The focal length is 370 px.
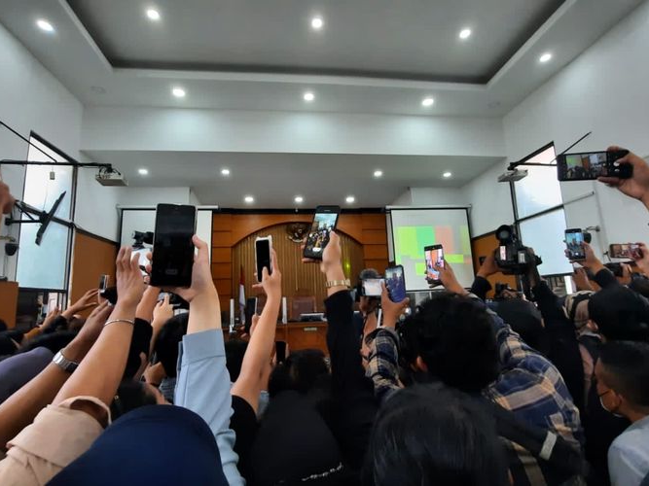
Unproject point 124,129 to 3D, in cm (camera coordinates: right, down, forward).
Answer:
(-337, -191, 622)

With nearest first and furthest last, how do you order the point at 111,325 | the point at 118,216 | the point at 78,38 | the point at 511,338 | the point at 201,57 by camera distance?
the point at 111,325, the point at 511,338, the point at 78,38, the point at 201,57, the point at 118,216

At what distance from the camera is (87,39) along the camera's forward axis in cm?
489

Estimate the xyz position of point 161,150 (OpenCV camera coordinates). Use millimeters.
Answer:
(-2748, -1565, 6213)

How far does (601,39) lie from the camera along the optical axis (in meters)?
5.09

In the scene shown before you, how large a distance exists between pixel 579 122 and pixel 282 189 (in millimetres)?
5619

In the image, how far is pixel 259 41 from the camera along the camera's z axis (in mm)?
5373

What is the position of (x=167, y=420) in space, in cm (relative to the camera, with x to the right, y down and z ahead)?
(-17, 19, 40)

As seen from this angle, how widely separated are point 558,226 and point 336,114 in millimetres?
4290

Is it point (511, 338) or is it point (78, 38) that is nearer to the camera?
point (511, 338)

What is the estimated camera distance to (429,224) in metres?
8.18

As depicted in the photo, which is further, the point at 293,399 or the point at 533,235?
the point at 533,235

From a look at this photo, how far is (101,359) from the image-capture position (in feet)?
2.21

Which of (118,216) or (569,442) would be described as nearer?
(569,442)

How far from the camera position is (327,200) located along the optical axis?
9.31 meters

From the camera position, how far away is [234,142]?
6446 mm

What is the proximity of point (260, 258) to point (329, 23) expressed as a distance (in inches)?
188

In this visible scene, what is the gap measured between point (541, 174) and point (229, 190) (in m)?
6.23

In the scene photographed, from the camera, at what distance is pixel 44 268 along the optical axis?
5.38 m

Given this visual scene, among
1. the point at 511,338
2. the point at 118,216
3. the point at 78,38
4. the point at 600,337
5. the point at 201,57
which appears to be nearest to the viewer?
the point at 511,338

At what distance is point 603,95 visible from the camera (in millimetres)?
5024

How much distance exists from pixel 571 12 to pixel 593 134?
1.65m

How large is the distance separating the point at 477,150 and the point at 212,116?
4950mm
